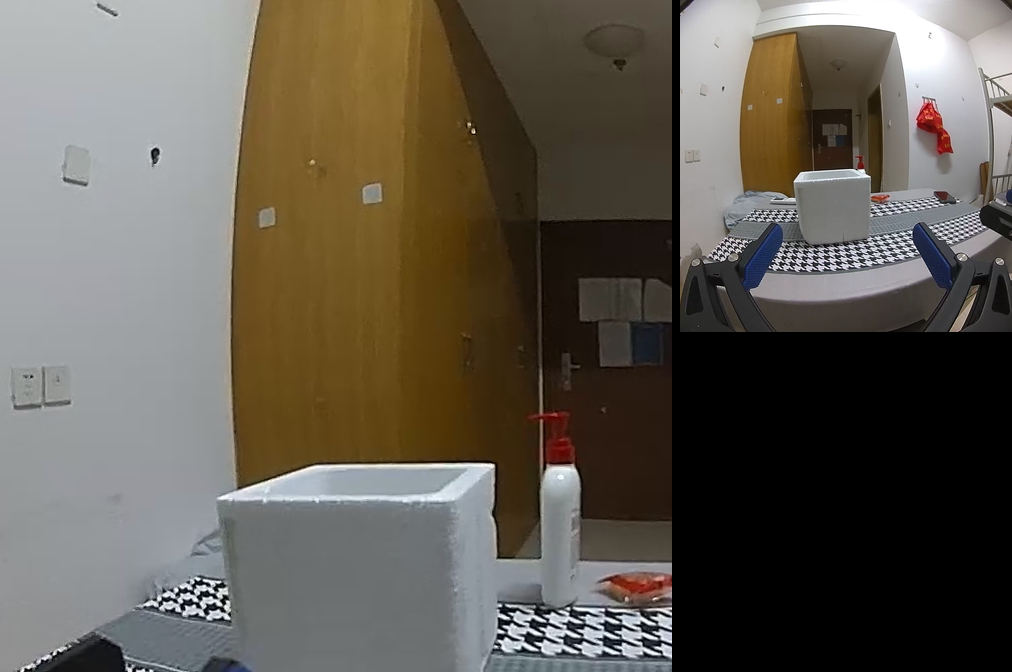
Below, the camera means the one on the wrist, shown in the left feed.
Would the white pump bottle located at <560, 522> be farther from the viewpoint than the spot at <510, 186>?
nope
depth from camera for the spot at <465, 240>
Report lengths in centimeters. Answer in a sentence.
The range from the camera to the spot at <465, 240> is 236.0 centimeters.
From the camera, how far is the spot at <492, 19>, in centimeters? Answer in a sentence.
The spot at <492, 19> has a depth from the camera of 246.9 centimeters.
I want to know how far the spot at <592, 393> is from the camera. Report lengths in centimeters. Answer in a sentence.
The spot at <592, 393> appears at a camera distance of 382.2 centimeters.
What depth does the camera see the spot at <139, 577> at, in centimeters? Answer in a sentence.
Measured from the camera, the spot at <139, 577> is 151.4 centimeters away.
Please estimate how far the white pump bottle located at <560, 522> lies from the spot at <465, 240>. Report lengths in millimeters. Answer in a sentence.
The distance of the white pump bottle located at <560, 522> from the spot at <465, 240> is about 1911 millimeters.
